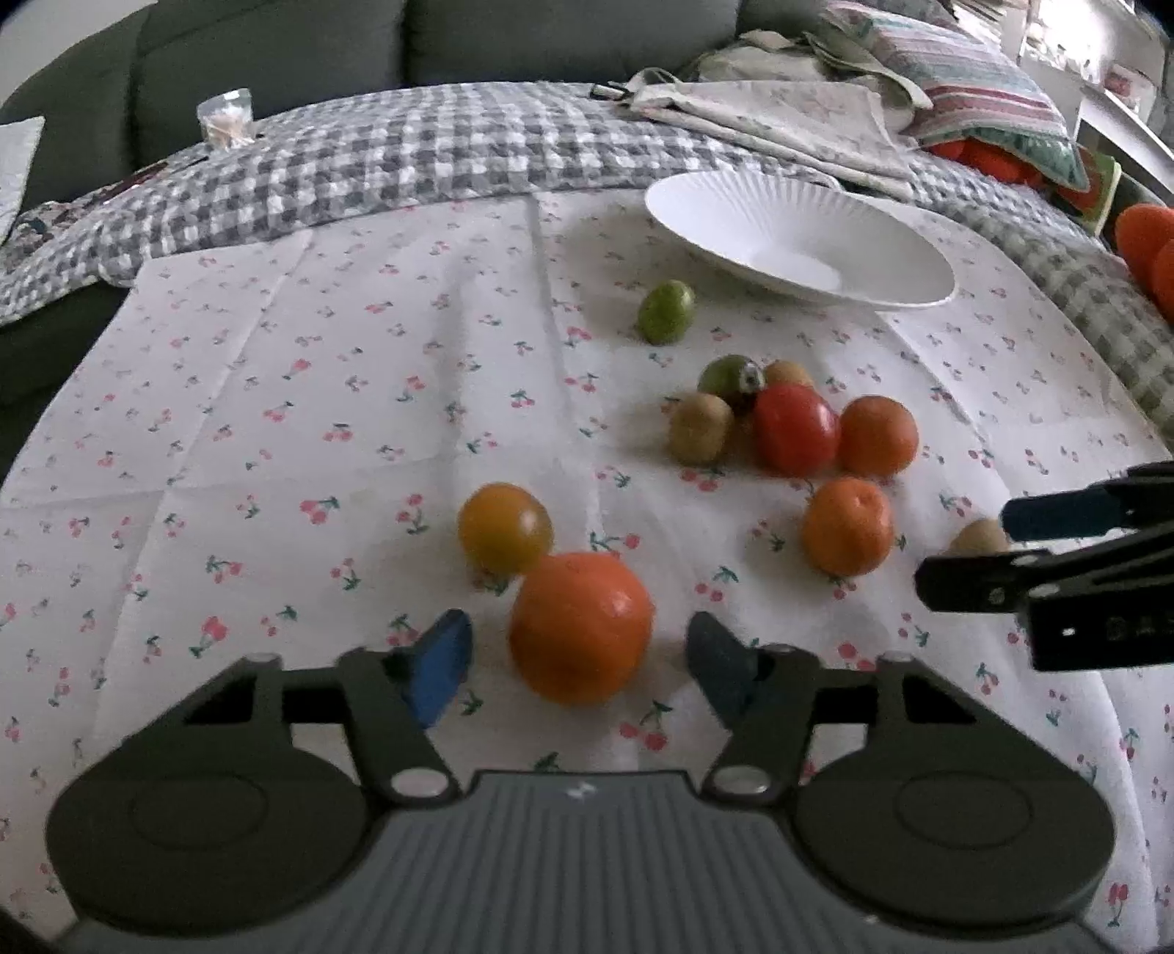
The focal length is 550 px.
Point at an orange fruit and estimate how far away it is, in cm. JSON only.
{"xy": [580, 624], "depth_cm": 12.8}
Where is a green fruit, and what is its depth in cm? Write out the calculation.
Location: (666, 310)
Edge pixels: (638, 313), (693, 313)
Span in the image = 693 - 638 = 55 px
Physical span ~ 2.8 cm
Distance = focal length * physical span / span in the image = 550 * 2.8 / 55 = 28.0 cm
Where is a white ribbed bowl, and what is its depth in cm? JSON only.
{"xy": [813, 243], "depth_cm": 35.5}
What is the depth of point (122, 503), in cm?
20.2
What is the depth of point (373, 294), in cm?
31.5
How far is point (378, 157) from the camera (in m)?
0.393
